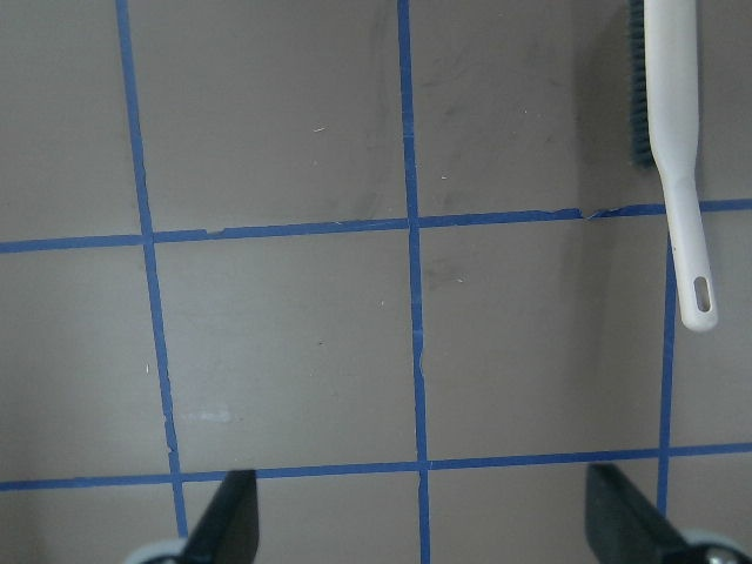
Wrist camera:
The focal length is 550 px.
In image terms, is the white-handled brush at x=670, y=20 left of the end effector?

no

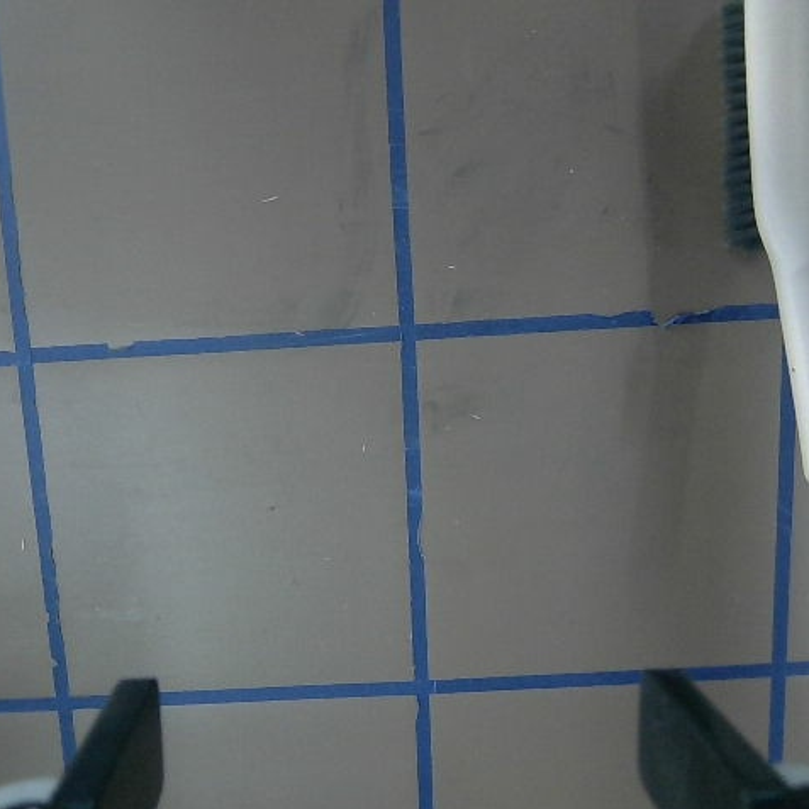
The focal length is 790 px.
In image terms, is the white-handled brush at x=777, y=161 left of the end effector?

no

